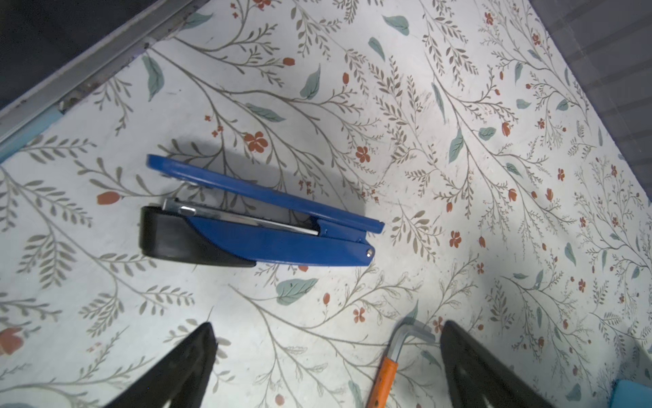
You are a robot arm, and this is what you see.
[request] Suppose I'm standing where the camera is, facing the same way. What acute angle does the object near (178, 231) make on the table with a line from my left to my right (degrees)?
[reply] 13 degrees
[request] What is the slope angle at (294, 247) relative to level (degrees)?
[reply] 6 degrees
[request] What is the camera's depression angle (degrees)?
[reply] 69 degrees
